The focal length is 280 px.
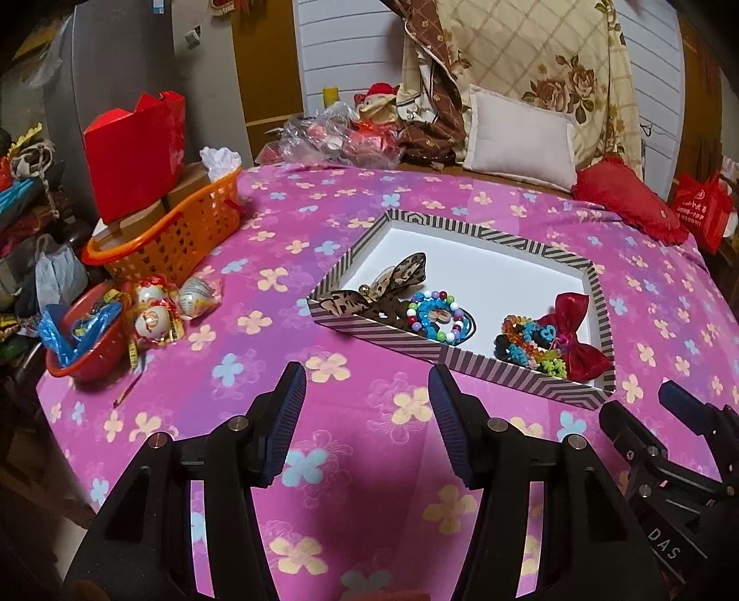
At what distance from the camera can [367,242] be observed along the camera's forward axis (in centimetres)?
39.0

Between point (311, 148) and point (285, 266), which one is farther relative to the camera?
point (311, 148)

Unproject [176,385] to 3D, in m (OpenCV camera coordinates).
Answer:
(-0.213, 0.093, 0.261)

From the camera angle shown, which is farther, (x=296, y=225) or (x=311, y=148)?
(x=311, y=148)

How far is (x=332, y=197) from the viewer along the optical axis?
1.914ft

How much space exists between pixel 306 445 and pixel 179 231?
36.9cm

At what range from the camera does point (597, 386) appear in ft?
0.691

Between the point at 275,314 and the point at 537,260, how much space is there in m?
0.374

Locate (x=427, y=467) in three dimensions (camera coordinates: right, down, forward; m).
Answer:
(0.050, 0.131, 0.197)

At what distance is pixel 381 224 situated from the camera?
16.44 inches

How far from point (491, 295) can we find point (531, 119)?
2.812 ft

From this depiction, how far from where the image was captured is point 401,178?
0.657 meters

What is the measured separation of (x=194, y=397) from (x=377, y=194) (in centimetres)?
51.2

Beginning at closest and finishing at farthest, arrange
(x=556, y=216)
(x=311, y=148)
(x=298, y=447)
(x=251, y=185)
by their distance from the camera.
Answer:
(x=298, y=447)
(x=556, y=216)
(x=251, y=185)
(x=311, y=148)

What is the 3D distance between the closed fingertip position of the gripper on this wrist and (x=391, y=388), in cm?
13.4

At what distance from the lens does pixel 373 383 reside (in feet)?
0.851

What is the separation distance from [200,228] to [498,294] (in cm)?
47.4

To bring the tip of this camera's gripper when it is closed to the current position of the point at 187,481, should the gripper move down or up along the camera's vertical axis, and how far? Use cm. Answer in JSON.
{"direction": "down", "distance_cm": 2.0}

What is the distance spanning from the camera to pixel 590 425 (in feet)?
0.636

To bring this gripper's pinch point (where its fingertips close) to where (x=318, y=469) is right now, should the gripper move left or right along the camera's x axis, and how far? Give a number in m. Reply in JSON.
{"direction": "left", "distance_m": 0.038}

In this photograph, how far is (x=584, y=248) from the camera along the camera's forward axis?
410 millimetres

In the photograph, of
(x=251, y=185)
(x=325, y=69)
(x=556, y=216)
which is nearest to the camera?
(x=556, y=216)

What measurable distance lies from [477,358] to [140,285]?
16.65 inches

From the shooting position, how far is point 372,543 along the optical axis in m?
0.154

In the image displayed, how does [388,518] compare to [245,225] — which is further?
[245,225]

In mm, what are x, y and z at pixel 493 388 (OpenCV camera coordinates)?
(122, 81, 243)

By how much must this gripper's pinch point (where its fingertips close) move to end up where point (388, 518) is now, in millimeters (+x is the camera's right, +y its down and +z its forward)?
(17, 126, 38)
